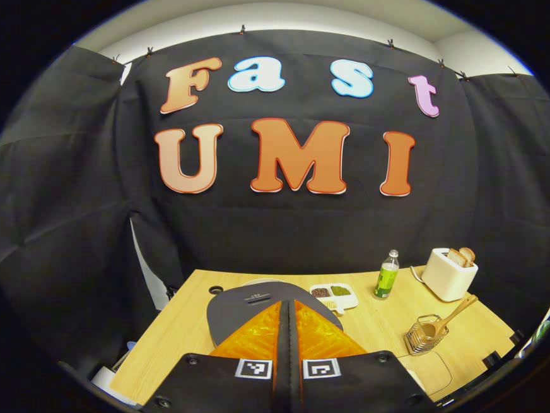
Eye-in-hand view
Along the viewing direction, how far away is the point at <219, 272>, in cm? 81.8
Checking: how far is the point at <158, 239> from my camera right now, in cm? 93.9
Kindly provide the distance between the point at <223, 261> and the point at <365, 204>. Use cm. 66.0
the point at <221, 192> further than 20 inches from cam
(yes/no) Yes.
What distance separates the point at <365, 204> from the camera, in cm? 73.8
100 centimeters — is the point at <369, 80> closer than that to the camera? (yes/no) Yes.
